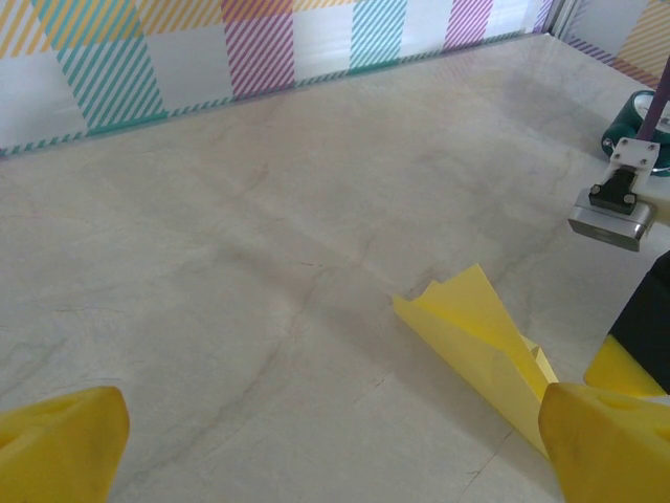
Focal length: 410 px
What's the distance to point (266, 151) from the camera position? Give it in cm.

About 44.3 cm.

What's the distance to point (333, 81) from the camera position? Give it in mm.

About 566 mm.

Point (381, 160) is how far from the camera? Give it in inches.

About 17.4 in.

